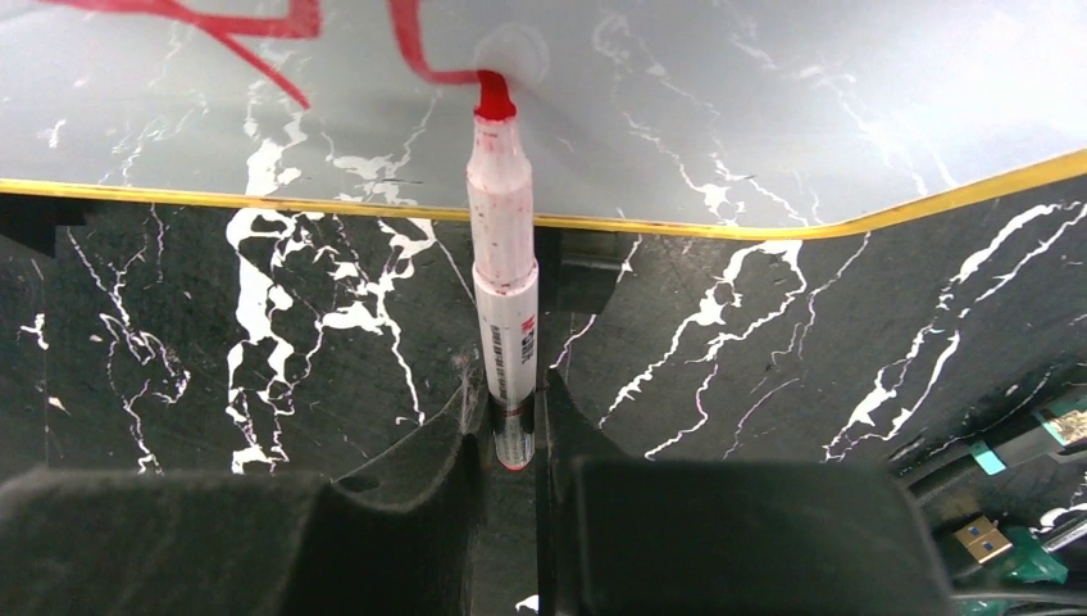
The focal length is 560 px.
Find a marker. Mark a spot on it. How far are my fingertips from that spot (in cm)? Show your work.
Where the fingertips would meet: at (514, 379), depth: about 14.9 cm
Marker: at (500, 170), depth: about 7.4 cm
Forward = object depth - fingertip depth = 7.4 - 14.9 = -7.5 cm
Right of the fingertips: about 0.2 cm
Down from the fingertips: about -3.7 cm
Total distance = sqrt(forward^2 + right^2 + down^2) = sqrt((-7.5)^2 + 0.2^2 + (-3.7)^2) = 8.4 cm
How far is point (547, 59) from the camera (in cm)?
6.6
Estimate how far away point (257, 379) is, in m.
0.193
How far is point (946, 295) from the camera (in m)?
0.156
